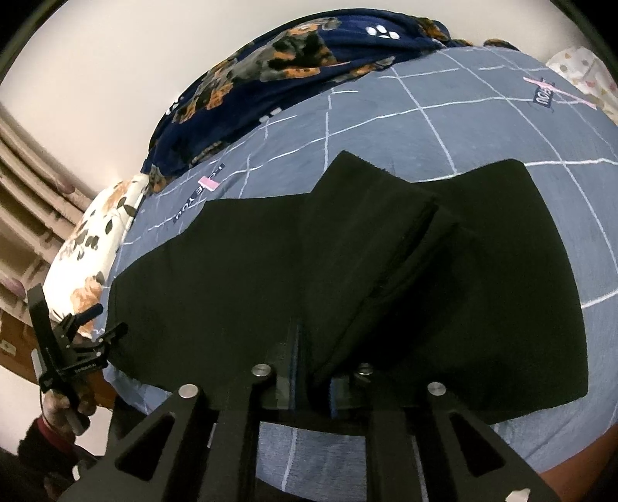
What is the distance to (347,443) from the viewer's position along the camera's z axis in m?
0.106

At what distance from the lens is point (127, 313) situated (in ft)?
0.922

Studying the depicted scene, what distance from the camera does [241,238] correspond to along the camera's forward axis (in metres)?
0.226

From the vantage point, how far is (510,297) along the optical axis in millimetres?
87

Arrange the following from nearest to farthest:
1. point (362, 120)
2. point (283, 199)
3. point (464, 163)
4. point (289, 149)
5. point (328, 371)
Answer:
1. point (328, 371)
2. point (464, 163)
3. point (283, 199)
4. point (362, 120)
5. point (289, 149)

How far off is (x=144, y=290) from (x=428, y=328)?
33.6cm

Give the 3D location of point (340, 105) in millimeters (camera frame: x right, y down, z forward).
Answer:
(49, -228, 290)

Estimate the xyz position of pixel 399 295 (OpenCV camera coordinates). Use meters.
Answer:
(0.037, 0.013, 0.089)

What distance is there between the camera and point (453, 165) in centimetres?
16.2

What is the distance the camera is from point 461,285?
104 millimetres

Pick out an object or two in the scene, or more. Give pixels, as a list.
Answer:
- pants (367,239)

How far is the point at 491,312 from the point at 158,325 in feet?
1.005

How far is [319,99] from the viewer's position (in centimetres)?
33.0

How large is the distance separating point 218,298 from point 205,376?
0.073 meters

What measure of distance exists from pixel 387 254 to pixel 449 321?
0.170ft

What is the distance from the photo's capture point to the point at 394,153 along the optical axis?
0.659ft

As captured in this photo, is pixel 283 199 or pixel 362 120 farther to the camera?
pixel 362 120

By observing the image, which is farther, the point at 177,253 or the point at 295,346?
the point at 177,253
